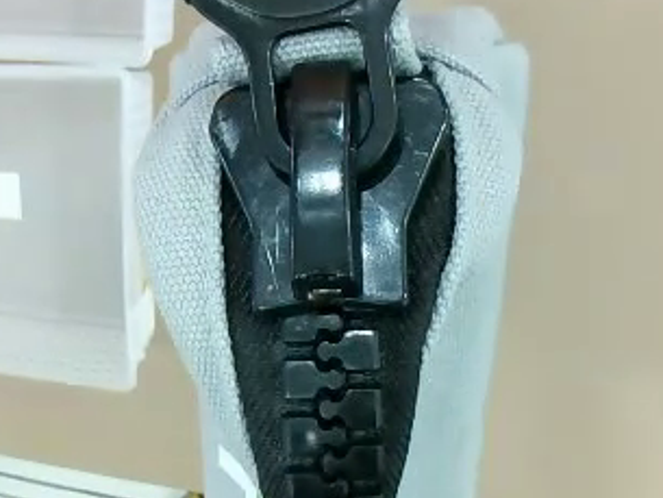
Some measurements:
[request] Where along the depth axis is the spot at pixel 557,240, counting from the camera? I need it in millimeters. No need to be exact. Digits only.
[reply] 521
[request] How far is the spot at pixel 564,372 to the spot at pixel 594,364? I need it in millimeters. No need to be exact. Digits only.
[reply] 23
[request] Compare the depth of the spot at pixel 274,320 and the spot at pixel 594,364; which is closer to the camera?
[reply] spot at pixel 274,320
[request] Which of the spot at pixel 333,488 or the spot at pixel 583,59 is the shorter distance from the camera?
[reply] spot at pixel 333,488
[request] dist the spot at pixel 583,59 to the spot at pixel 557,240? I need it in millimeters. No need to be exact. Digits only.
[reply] 122
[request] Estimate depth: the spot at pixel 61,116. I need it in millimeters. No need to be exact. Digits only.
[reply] 532
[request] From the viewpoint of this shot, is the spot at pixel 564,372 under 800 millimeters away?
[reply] Yes.
